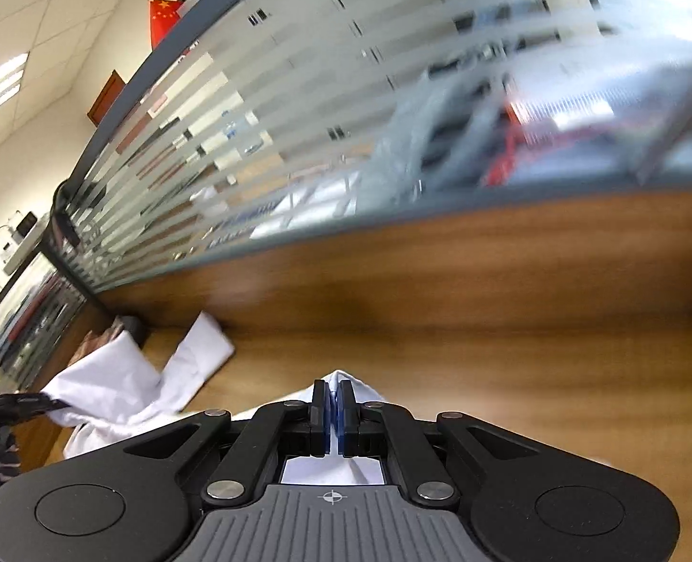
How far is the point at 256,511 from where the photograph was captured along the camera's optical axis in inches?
1.93

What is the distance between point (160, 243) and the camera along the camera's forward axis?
16.49 inches

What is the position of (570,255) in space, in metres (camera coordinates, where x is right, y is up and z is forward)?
(0.151, 0.019, 0.205)

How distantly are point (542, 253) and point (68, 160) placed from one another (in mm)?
3948

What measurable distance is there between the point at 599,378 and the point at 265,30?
32.9 centimetres

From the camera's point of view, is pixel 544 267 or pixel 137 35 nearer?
pixel 544 267

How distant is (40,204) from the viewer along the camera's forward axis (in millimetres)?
2439

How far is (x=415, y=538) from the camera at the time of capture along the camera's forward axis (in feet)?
0.144

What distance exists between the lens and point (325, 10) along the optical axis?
0.555 feet

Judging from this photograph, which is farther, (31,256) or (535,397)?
(31,256)

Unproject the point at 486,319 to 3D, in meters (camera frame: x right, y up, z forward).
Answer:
(0.116, -0.030, 0.276)

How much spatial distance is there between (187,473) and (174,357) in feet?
1.639

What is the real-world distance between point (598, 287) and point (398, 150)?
0.173 metres

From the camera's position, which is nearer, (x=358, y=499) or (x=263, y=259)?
(x=358, y=499)

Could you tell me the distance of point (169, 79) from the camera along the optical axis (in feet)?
0.760

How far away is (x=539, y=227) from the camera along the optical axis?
0.665 ft

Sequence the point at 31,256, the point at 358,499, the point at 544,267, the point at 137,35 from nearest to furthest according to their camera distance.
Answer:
the point at 358,499 < the point at 544,267 < the point at 31,256 < the point at 137,35

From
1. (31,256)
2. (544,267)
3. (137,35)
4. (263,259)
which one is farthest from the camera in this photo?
(137,35)

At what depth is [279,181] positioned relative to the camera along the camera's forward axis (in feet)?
0.914

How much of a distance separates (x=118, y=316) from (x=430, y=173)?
2.525ft

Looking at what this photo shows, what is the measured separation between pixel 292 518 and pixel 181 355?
50.4cm

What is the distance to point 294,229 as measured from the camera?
30.3 centimetres

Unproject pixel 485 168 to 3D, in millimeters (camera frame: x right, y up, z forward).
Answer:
(90, 73, 209)
